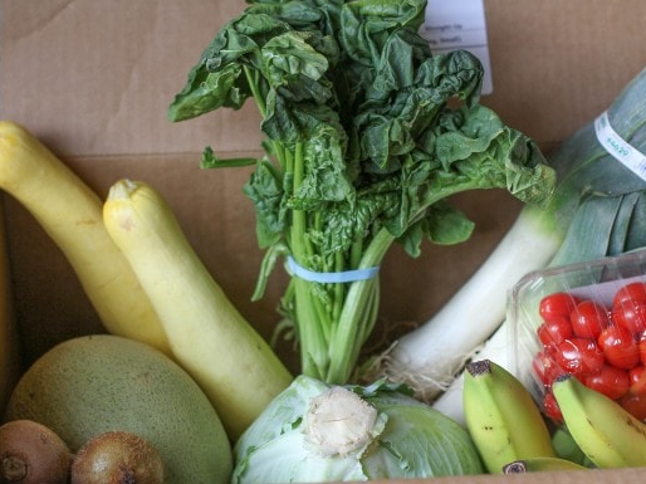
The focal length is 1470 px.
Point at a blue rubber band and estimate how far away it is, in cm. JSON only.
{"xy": [331, 274], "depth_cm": 97.1}
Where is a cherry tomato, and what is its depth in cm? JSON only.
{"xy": [580, 356], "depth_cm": 91.6}
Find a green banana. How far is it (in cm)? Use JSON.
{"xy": [617, 429], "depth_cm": 86.5}
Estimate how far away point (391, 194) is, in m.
0.95
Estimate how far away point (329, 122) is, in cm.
90.0
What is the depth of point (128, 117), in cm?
104.1
